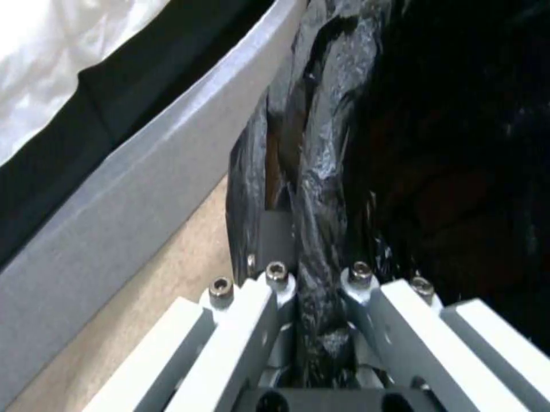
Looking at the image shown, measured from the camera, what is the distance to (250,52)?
2.028 feet

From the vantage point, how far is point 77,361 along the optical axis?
475mm

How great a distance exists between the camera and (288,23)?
0.738 meters

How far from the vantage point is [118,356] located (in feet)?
1.563

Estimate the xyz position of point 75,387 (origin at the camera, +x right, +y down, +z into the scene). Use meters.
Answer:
(-0.325, 0.223, 0.453)

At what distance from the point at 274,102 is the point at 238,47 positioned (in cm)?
52.7

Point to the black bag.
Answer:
(321, 189)

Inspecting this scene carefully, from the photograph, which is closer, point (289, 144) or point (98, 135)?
point (289, 144)

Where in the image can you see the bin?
(458,143)

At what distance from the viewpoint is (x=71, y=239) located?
1.380 ft

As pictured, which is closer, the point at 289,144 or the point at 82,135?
the point at 289,144

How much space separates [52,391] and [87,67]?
0.394 meters

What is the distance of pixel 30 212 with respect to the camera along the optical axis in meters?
0.371

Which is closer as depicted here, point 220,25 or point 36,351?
point 36,351

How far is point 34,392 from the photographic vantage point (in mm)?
453

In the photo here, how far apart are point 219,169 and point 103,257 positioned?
26.5 centimetres

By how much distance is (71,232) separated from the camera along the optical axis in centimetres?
41.8

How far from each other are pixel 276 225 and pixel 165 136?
437mm

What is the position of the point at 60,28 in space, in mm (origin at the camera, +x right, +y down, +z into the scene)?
(-236, -147, 306)
